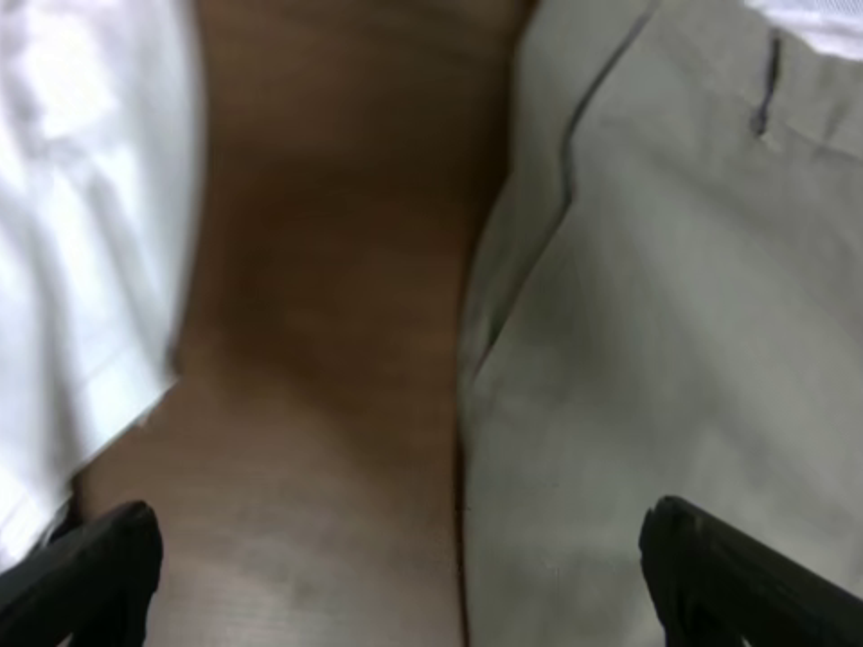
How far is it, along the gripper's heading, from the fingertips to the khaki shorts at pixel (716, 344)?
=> Roughly 11.7 cm.
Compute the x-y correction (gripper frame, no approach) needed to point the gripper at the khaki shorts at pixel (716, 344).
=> Move 11.4 cm to the right and 2.7 cm down.
